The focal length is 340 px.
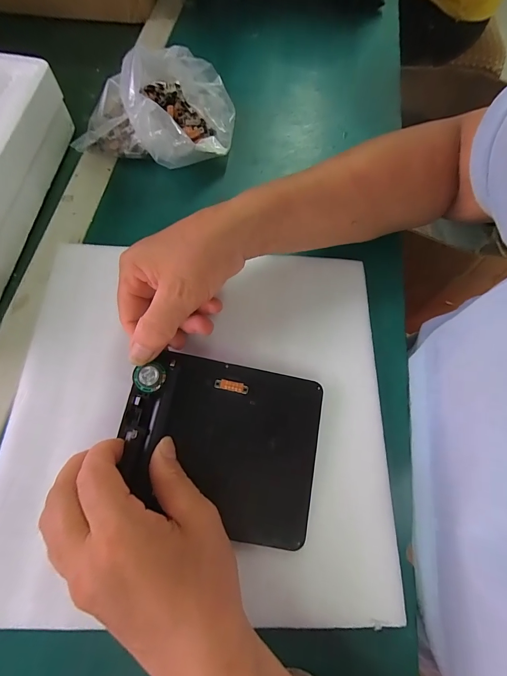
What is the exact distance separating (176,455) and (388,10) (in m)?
0.665

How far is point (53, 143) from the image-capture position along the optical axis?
349mm

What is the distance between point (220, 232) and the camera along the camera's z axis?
0.692 ft

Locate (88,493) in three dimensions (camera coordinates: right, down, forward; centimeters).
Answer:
(-8.3, 7.8, 17.0)

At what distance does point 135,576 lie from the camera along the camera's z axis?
151 mm

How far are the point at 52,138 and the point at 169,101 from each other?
0.127 m

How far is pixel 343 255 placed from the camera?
0.307m

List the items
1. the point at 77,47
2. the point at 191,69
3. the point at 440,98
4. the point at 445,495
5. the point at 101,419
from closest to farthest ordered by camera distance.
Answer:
the point at 445,495, the point at 101,419, the point at 191,69, the point at 77,47, the point at 440,98

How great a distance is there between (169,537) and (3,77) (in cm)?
42.5

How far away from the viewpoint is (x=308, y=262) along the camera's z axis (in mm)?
307

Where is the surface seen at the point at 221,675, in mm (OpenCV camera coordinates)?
(-15, 152, 152)

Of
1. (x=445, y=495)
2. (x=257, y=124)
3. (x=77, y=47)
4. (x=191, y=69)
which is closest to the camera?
(x=445, y=495)

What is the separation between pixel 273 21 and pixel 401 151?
15.39 inches

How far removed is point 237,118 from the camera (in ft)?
1.253

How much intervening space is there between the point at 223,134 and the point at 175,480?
1.086 feet

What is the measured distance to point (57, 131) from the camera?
1.145 feet

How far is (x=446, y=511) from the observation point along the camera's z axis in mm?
215

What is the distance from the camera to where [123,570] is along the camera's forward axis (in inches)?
5.92

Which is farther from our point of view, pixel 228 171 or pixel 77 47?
pixel 77 47

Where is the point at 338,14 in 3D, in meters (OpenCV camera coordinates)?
(0.123, -0.468, 0.488)

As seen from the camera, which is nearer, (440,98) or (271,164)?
(271,164)

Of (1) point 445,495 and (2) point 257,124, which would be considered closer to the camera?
(1) point 445,495

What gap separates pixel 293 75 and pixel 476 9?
0.715 m
